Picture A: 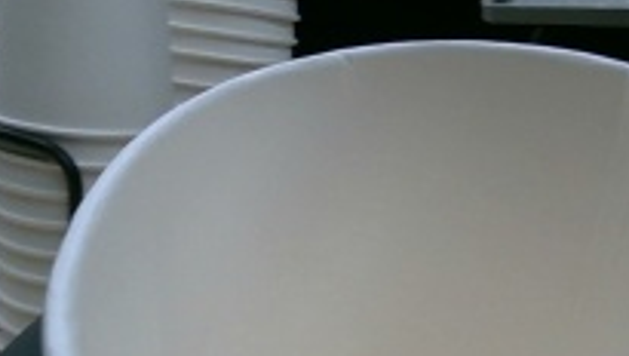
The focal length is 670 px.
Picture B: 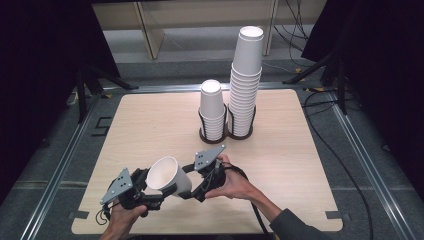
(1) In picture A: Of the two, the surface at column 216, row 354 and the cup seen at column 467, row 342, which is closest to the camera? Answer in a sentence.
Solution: That would be the surface at column 216, row 354.
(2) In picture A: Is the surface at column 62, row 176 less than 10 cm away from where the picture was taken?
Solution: nope
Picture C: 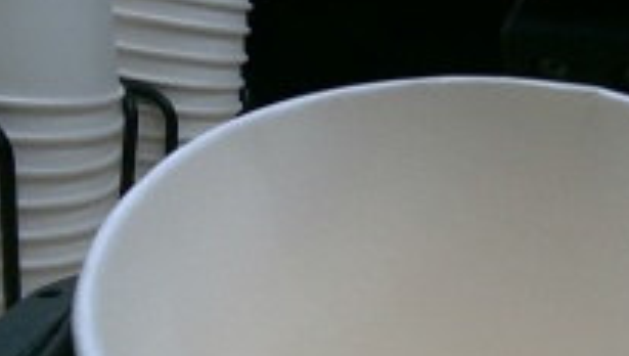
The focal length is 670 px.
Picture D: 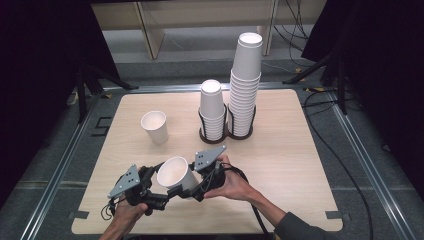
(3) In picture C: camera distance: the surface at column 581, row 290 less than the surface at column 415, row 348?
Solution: yep
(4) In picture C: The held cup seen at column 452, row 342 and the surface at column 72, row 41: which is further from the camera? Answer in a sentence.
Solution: The more distant is the surface at column 72, row 41.
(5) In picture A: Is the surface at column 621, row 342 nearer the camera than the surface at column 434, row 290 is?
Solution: yep
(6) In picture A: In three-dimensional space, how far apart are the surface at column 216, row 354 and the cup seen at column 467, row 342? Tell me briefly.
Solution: Around 5.2 cm.
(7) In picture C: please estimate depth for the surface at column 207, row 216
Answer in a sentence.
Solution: That's 9.5 cm.
